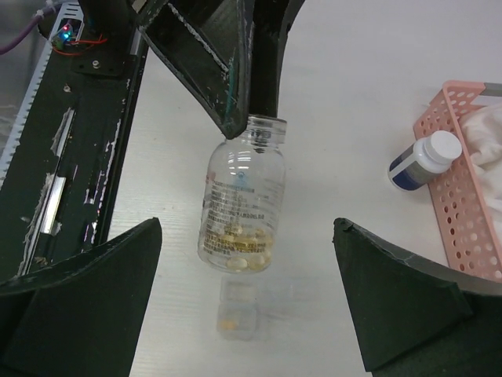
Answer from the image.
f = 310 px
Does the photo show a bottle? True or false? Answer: True.
